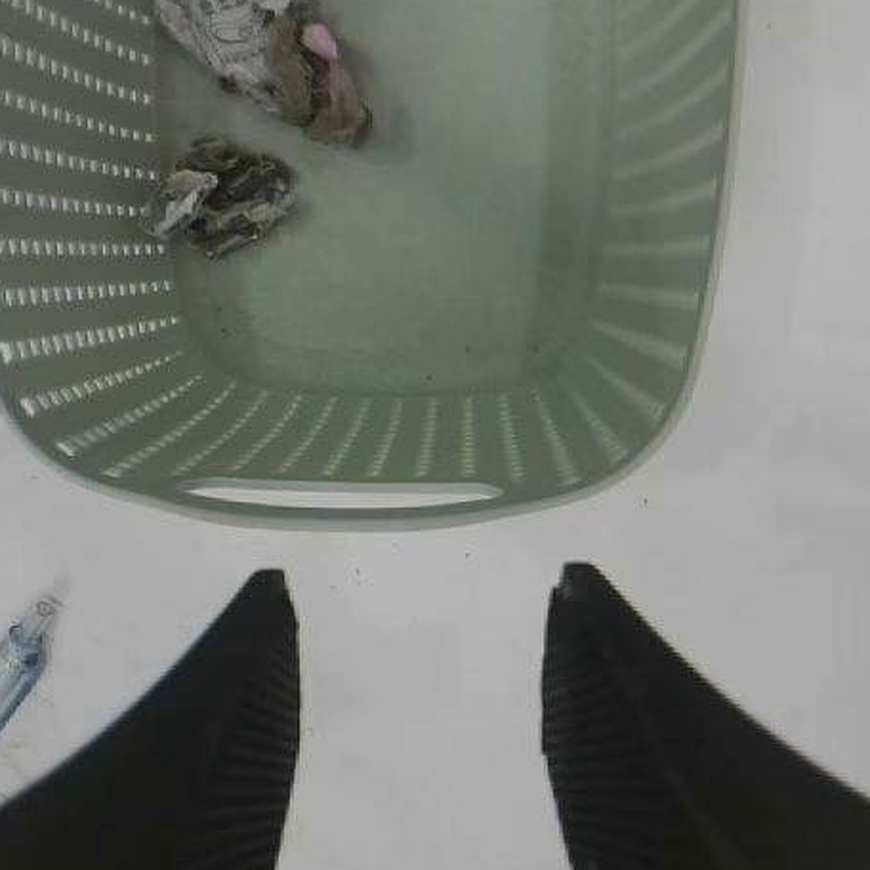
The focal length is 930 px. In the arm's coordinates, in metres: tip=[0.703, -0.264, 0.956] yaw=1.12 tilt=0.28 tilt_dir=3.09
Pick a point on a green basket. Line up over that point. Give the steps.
Green basket: pixel (464, 338)
Where the gripper would land: (460, 400)
Offset right in the image ≈ 0.001 m
Offset up in the image ≈ 0.015 m
Image right, in the arm's axes = (cos(yaw), sin(yaw)) = (cos(1.12), sin(1.12)) = (0.436, 0.900)
Image up, in the arm's axes = (-sin(yaw), cos(yaw)) = (-0.900, 0.436)
Move = offset right × image right + offset up × image up = 0.001 × (0.436, 0.900) + 0.015 × (-0.900, 0.436) = (-0.013, 0.007) m
Goal = tip + move = (0.703, -0.264) + (-0.013, 0.007) = (0.690, -0.257) m
Length of the move = √((-0.013)² + 0.007²) = 0.015 m
Lined up to begin with (within 0.02 m)? 0.015 < 0.02, so yes
